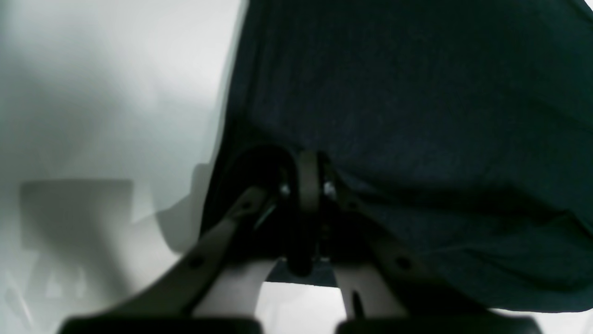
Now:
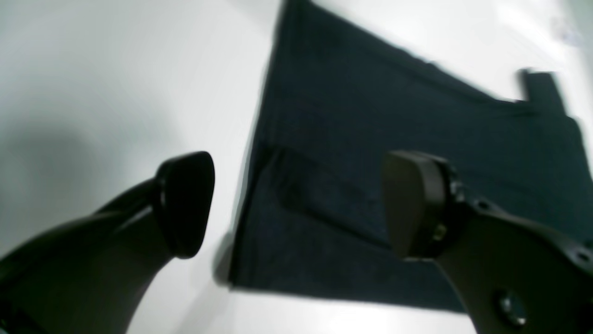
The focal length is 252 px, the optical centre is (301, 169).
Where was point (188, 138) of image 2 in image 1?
[107, 66]
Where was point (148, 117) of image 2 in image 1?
[32, 29]
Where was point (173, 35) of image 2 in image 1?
out of view
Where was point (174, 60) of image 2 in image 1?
out of view
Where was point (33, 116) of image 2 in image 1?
out of view
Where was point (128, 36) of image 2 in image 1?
out of view
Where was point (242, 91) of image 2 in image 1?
out of view
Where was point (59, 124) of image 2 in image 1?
out of view
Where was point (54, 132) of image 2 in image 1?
out of view
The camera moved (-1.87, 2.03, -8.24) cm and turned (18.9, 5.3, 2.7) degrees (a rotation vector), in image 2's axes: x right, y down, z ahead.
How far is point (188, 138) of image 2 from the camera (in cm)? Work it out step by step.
In image 1: (107, 66)
Lens distortion: small
Corrected for the turn = (107, 66) rotated by (-18.9, -5.3, -2.7) degrees = (80, 160)
Shift in x = 80 - 188 = -108 px
Pixels from centre = 80 - 301 = -221 px
Depth = (focal length * move right - pixels from centre * move ahead) / shift = (252 * (-1.87) - (-221) * (-8.24)) / (-108) = (-471.24 - 1821.04) / (-108) = -2292.28 / (-108) = 21.2 cm
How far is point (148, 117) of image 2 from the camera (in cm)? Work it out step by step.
In image 1: (32, 29)
Lens distortion: too large to triangulate
Depth by eye ~ 20.1 cm
